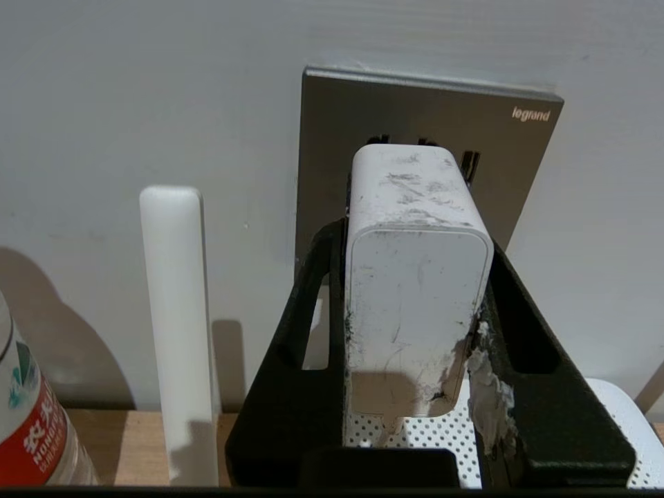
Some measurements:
camera to point (304,226) distance pls
=> About 171 mm
how far away is point (244,117) from point (196,23)
=> About 32 mm
depth of the square grey metallic wall socket located at (427,117)
=> About 146 mm
How far does the camera sit from point (196,23)?
=> About 141 mm
Quick one: depth of the small white cube-shaped adapter located at (416,277)?
=> About 92 mm
What's the depth to point (572,104)?
=> About 151 mm
